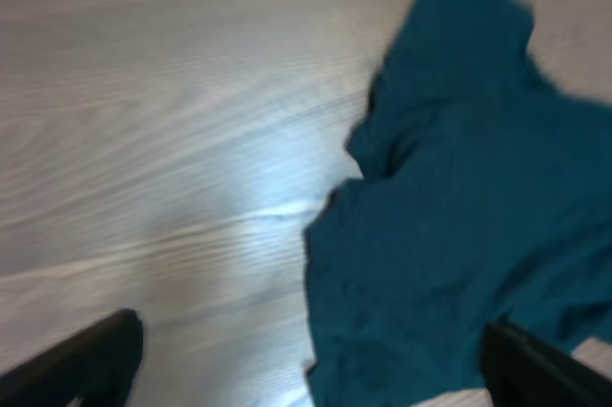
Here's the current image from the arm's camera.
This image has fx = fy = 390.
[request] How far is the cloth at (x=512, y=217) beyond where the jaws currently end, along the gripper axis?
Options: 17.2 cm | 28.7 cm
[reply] 28.7 cm
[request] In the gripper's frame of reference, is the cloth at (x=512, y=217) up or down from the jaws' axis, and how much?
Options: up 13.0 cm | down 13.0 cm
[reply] down 13.0 cm
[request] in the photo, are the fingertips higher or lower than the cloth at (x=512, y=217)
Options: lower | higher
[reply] lower
